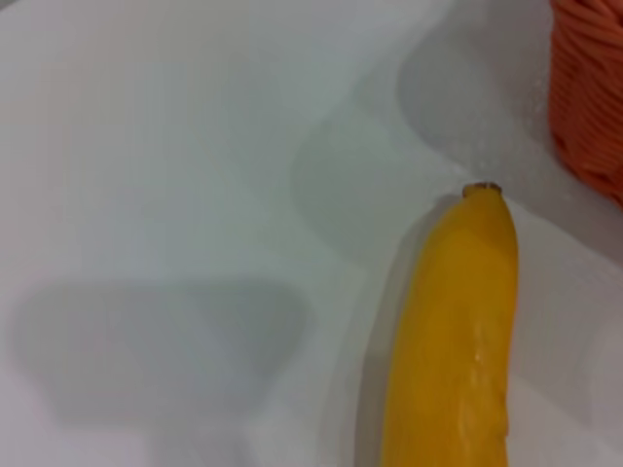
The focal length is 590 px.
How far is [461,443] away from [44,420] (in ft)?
0.458

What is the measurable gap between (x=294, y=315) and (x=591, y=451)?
11.4 cm

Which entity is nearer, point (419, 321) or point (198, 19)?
point (419, 321)

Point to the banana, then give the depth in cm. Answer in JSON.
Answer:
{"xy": [453, 332], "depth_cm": 18.8}

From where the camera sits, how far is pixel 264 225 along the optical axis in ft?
0.783

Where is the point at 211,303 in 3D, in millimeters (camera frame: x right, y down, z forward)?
(-35, 25, 225)

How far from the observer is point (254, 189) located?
0.245 metres

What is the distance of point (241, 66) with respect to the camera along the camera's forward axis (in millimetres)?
268

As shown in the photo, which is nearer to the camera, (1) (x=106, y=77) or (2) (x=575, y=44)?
(2) (x=575, y=44)

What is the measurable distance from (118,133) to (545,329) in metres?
0.189

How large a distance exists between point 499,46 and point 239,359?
186 mm

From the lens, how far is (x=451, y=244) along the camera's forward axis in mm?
205

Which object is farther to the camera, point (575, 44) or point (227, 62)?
point (227, 62)

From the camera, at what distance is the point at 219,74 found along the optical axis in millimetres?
266

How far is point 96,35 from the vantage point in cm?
27.2

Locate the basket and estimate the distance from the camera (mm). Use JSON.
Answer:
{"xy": [589, 88], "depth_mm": 191}

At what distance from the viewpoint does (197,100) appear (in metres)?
0.260

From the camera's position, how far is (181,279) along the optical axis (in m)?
0.229

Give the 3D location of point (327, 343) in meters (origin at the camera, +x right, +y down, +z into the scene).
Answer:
(0.008, 0.040, 0.221)
